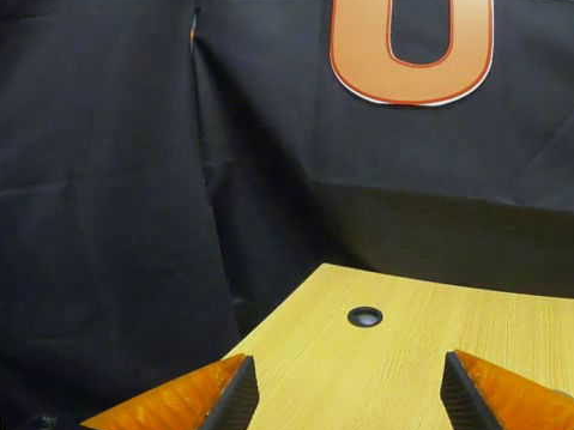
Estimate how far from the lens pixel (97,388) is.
about 660mm
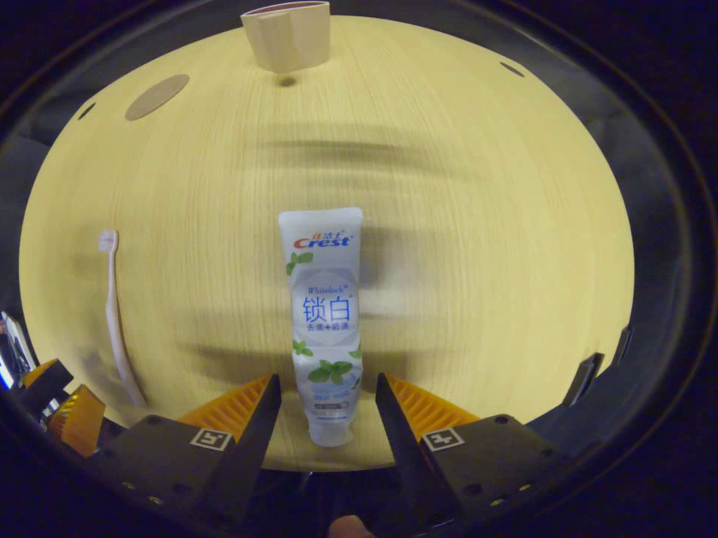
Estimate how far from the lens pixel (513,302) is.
about 158mm
